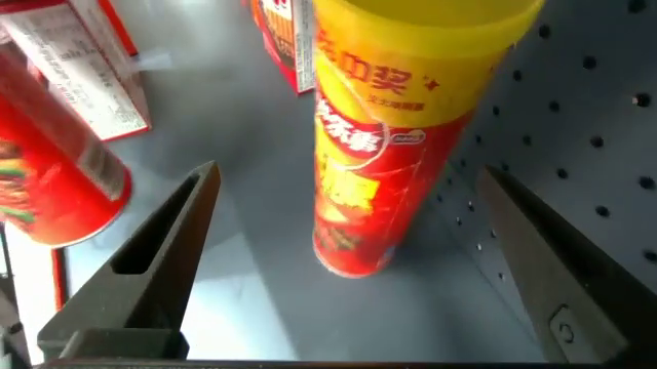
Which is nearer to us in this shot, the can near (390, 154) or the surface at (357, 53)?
The surface at (357, 53)

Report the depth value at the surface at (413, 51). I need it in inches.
Approx. 3.4 inches

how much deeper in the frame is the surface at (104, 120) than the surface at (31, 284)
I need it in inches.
Approx. 1.8 inches

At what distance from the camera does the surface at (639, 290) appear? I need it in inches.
Approx. 2.7 inches

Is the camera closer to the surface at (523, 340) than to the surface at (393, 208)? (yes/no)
No

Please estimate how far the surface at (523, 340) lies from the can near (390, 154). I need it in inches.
Approx. 8.5 inches

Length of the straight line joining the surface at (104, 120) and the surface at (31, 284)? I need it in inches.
Approx. 5.8 inches

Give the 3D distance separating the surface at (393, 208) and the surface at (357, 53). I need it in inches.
Approx. 3.6 inches

